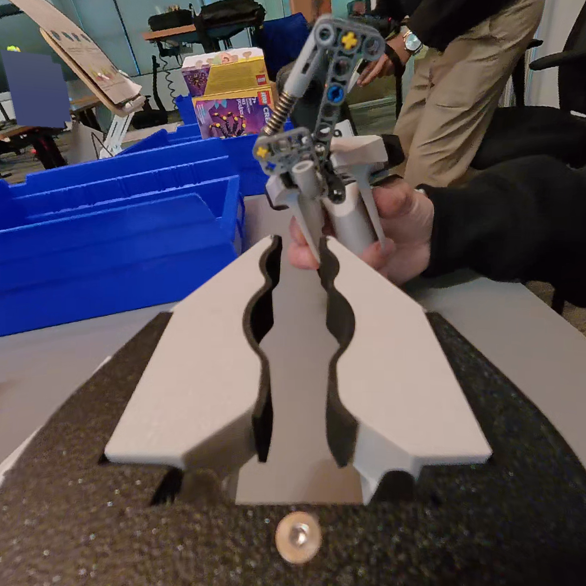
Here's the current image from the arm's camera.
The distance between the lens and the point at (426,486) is 2.4 in.
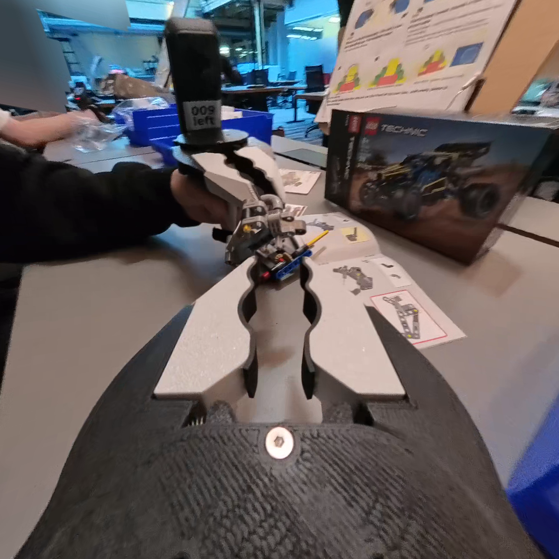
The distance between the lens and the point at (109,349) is 8.2 in.
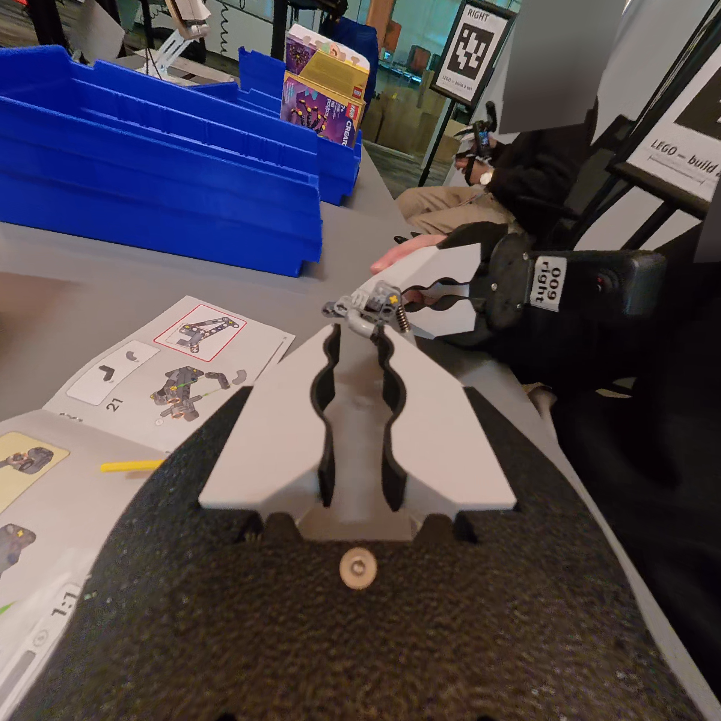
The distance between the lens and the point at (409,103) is 162.0 in.
